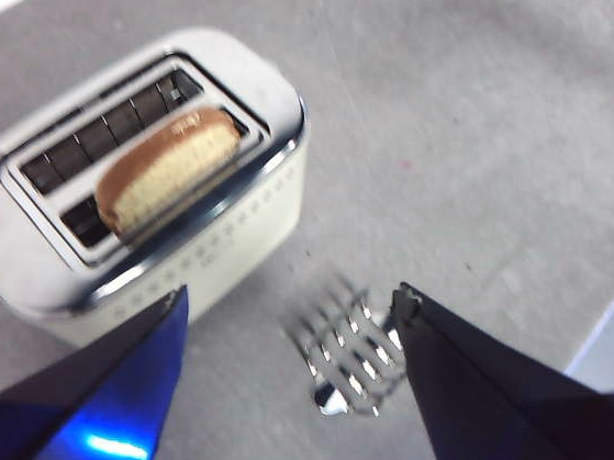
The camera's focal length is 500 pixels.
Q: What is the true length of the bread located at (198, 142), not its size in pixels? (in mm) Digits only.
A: 111
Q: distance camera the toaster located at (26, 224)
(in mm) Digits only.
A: 334
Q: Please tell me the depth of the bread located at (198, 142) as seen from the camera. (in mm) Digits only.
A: 341
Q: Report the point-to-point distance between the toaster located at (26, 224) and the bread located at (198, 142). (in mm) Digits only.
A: 126
